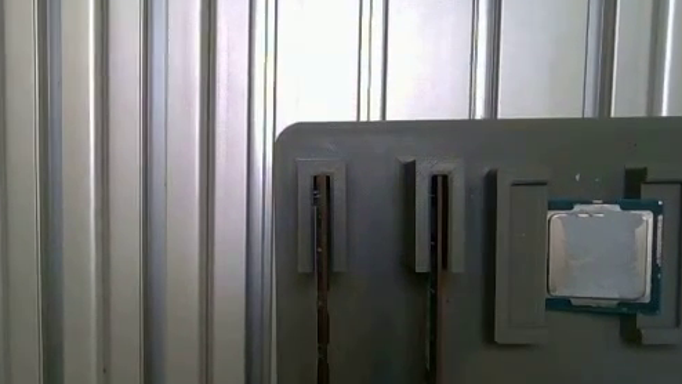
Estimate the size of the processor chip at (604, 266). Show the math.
True size: about 3.6 cm
Opposite edges: (604, 202), (604, 311)
Apparent size = 311 - 202 = 109 px
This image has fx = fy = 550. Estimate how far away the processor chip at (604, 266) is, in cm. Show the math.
Depth = focal length * true size / apparent size = 550 * 3.6 / 109 = 18.2 cm
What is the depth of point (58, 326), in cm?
20.6
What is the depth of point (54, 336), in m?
0.206
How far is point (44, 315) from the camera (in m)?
0.206
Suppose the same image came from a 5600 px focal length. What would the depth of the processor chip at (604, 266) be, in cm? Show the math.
Depth = focal length * true size / apparent size = 5600 * 3.6 / 109 = 185.0 cm
